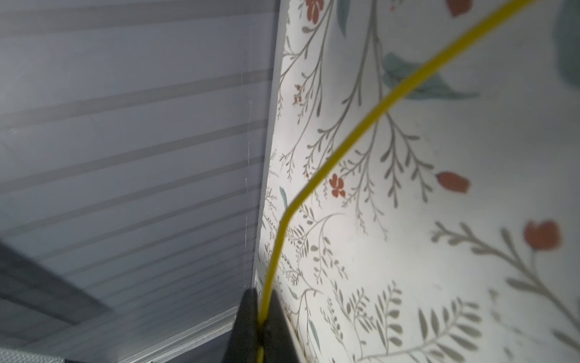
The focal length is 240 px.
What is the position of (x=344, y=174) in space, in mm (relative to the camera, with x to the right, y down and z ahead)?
(29, -4, 138)

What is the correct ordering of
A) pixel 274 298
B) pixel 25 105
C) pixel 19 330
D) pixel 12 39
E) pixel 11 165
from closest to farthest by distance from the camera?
pixel 274 298 < pixel 12 39 < pixel 25 105 < pixel 11 165 < pixel 19 330

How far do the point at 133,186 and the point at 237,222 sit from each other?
0.638ft

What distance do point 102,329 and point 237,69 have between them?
58.0 cm

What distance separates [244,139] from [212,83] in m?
0.079

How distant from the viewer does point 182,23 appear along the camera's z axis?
156 mm

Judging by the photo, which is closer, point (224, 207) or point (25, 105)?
point (25, 105)

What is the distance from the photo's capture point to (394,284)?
5.04 inches

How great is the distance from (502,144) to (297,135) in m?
0.117

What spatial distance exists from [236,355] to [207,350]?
0.898 m

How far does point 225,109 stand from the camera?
8.94 inches

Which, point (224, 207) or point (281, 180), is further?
point (224, 207)

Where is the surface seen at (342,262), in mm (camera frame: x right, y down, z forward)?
(33, 50, 167)

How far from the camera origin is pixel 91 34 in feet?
0.437

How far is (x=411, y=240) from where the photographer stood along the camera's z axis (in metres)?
0.110

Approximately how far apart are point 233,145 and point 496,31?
23.6 centimetres

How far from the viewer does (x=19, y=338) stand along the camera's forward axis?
34.7 cm

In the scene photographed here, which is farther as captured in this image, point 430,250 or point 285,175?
point 285,175

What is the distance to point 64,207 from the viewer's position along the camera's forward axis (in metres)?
0.215

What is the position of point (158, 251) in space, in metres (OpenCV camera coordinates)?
(-0.205, 0.101, 0.354)

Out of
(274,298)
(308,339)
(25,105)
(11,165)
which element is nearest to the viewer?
(274,298)

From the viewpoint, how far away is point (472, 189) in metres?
0.083

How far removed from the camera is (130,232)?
0.955 feet
